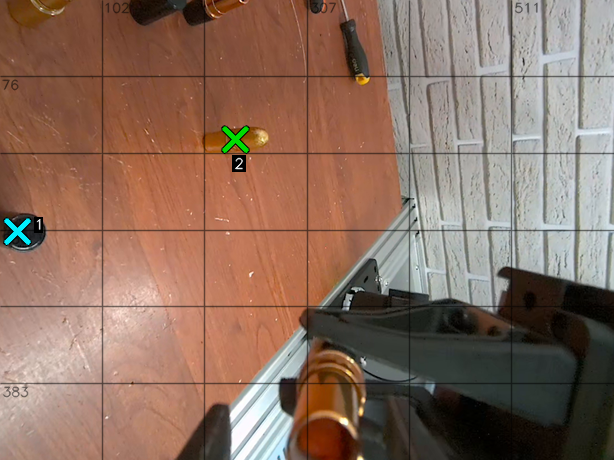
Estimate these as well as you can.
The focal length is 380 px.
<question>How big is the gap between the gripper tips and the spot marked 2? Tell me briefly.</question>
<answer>10.6 in away.</answer>
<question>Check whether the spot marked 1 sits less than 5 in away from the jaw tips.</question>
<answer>no</answer>
